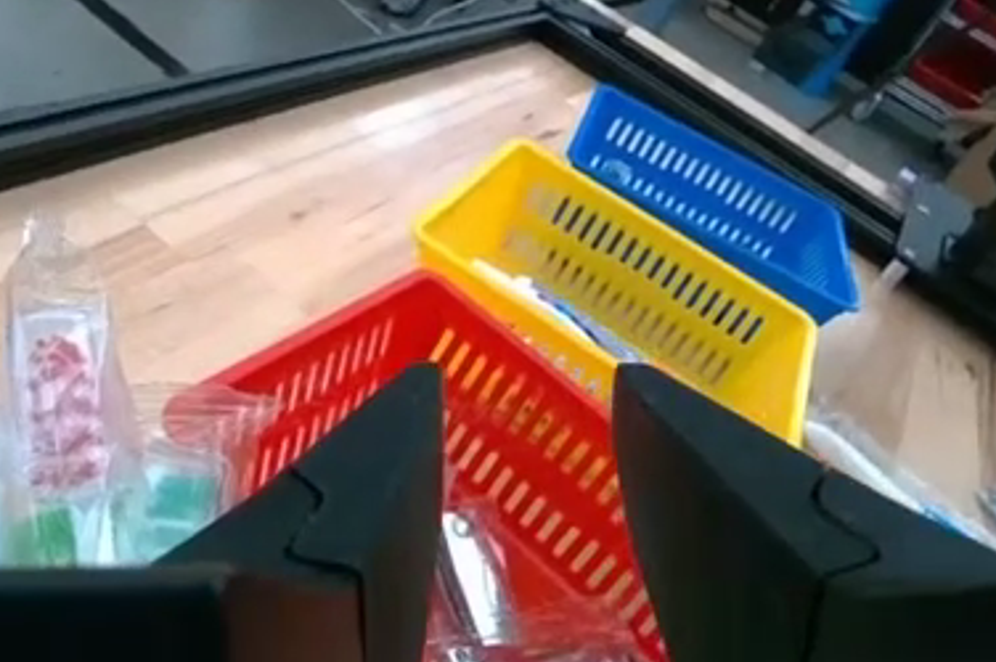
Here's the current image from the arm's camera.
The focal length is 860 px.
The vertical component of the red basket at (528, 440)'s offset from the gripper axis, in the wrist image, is 9.4 cm down.
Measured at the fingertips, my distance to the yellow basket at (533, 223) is 28.9 cm.
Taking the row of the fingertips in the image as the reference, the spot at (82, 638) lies below it.
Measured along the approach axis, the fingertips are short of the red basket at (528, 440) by 14.3 cm.
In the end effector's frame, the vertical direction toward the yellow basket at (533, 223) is down.
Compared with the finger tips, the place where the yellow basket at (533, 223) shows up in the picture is higher.
